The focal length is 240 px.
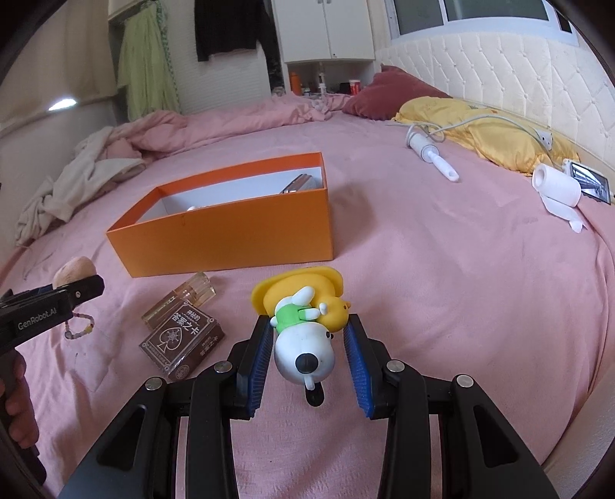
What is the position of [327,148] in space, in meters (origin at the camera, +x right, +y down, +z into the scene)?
(0.048, -0.259, 0.502)

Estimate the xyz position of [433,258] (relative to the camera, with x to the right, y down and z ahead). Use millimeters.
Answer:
(110, -2, 184)

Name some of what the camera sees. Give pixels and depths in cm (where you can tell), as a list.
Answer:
- white dog figurine [304, 346]: 9.0 cm
- toilet paper roll [557, 186]
- lint roller [432, 154]: 36.8 cm
- phone [590, 180]
- brown card box [183, 342]: 14.1 cm
- perfume bottle [168, 305]: 16.8 cm

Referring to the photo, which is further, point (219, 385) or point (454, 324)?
point (454, 324)

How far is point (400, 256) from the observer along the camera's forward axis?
7.63 inches

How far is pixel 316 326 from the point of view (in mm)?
99

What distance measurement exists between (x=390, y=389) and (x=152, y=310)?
183 millimetres

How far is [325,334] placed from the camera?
0.319ft

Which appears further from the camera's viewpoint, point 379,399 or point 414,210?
point 414,210

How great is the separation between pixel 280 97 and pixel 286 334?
4.347 feet

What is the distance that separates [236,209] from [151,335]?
117 mm

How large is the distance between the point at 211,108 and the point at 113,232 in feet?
5.048

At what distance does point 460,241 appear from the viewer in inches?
7.79

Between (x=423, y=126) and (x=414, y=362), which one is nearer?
(x=414, y=362)

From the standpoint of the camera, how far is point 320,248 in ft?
0.649

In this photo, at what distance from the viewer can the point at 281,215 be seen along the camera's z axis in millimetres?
177

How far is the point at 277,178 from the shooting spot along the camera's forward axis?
28.1 cm

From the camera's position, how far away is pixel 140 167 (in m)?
0.769
